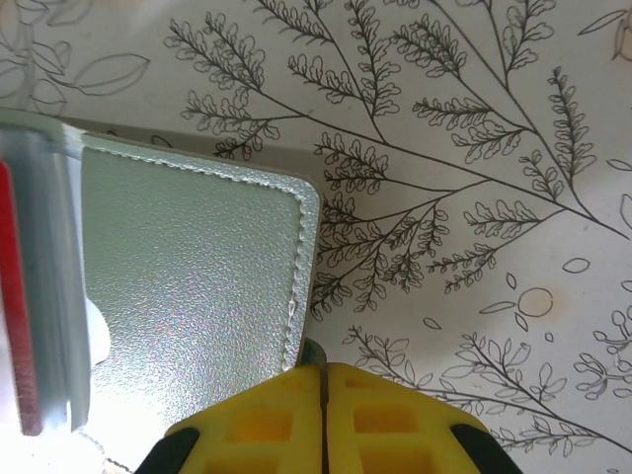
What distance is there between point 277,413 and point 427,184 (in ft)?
0.206

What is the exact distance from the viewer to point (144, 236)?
9.8cm

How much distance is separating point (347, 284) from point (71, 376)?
0.088m

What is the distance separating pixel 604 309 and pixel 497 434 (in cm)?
4.9

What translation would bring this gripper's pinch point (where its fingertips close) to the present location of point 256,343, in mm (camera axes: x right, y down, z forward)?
(-17, -9, 5)

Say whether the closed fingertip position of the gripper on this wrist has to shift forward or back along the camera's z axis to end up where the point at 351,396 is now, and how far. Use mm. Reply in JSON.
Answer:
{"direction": "back", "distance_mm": 20}

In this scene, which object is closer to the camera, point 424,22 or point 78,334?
point 424,22

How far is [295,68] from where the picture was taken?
0.298 ft

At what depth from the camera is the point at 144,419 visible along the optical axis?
11.3 centimetres

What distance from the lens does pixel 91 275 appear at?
105 mm

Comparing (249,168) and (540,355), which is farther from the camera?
(540,355)

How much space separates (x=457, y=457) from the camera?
0.178 ft

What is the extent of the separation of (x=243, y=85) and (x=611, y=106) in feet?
0.281

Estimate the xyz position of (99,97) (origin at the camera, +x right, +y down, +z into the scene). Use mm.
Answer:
(-56, -35, 97)

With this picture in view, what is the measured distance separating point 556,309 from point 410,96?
0.069 meters

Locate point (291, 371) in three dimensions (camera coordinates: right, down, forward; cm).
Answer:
(-0.6, 3.0, 8.5)

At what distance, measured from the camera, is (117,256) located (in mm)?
102

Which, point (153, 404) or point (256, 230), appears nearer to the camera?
point (256, 230)

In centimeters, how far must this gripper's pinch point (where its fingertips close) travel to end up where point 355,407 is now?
2.4

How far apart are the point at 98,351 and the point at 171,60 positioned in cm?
8.3

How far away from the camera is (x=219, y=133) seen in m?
0.097

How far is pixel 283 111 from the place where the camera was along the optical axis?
0.094m

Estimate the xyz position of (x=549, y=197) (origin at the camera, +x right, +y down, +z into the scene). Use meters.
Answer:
(0.057, -0.010, 0.095)

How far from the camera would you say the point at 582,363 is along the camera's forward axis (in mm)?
108

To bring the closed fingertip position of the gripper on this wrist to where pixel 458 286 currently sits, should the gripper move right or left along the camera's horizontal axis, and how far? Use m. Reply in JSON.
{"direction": "right", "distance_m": 0.037}
